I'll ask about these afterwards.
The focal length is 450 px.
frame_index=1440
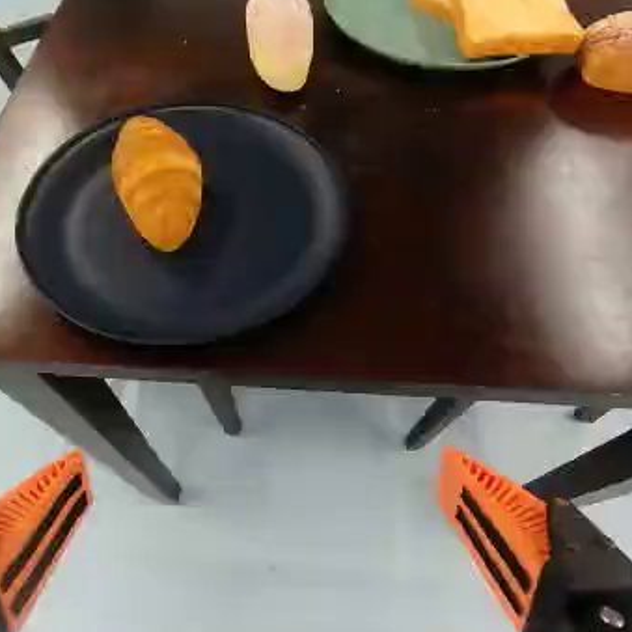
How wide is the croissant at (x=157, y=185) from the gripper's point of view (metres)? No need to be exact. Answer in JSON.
{"value_m": 0.07}
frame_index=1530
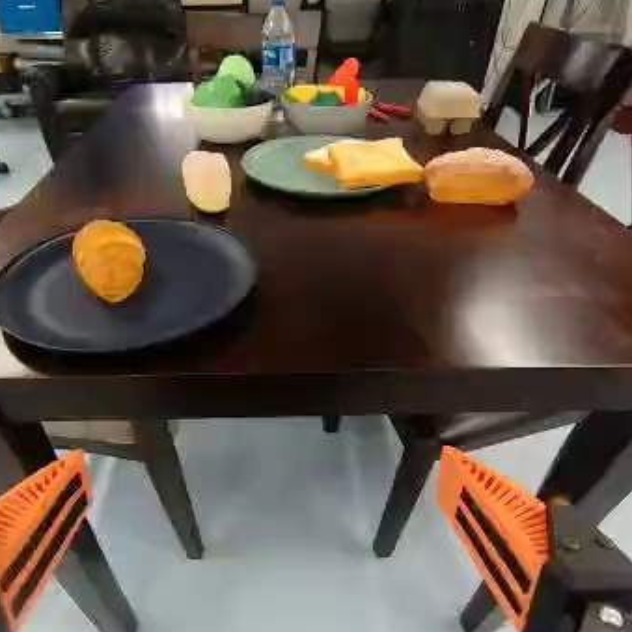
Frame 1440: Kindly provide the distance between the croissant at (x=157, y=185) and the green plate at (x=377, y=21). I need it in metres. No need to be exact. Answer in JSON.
{"value_m": 0.35}
